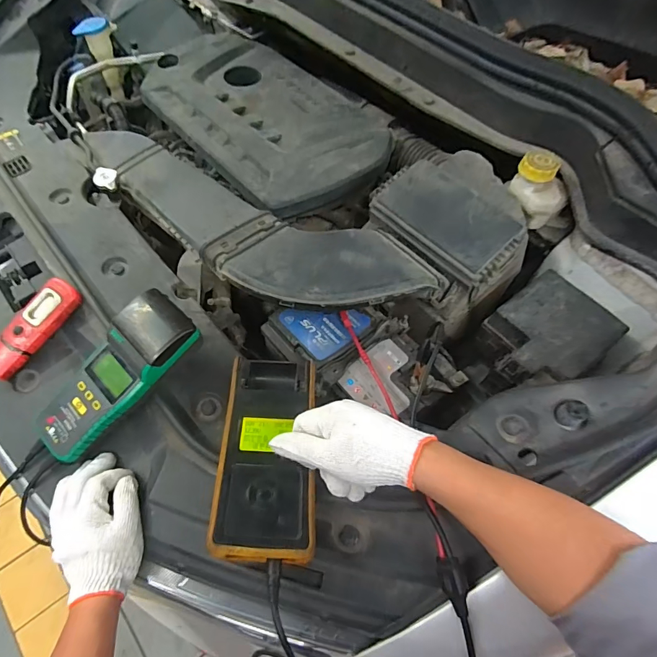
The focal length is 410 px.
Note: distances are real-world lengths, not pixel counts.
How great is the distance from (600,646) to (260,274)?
516 millimetres

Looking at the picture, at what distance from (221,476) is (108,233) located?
47.9 centimetres

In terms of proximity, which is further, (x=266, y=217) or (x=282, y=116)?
(x=282, y=116)

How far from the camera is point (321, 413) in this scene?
15.63 inches

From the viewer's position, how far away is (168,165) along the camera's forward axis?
2.639 feet

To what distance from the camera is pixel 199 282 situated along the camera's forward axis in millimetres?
651

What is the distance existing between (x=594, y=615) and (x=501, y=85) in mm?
777

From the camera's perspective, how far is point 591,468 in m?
0.435

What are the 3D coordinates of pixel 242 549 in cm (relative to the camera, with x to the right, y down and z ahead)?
(-8.0, 20.2, 34.1)

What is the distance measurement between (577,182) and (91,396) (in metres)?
0.794

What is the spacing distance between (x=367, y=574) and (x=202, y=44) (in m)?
1.129

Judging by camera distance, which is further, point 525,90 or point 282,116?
point 282,116

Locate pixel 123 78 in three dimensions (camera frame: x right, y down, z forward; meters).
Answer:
(-0.529, -0.617, 1.075)

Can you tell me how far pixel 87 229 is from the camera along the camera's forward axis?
66.3cm

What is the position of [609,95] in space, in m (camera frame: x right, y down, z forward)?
(0.389, -0.319, 0.702)

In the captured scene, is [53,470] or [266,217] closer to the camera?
[53,470]

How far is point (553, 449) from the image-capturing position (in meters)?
0.444

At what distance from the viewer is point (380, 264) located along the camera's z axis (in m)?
0.605

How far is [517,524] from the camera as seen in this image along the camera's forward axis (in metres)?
0.330

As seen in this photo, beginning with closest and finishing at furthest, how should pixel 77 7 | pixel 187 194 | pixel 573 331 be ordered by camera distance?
pixel 573 331 < pixel 187 194 < pixel 77 7

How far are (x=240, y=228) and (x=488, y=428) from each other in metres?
0.457

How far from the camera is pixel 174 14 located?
3.829 feet

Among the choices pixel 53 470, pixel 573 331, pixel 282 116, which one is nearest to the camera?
pixel 53 470
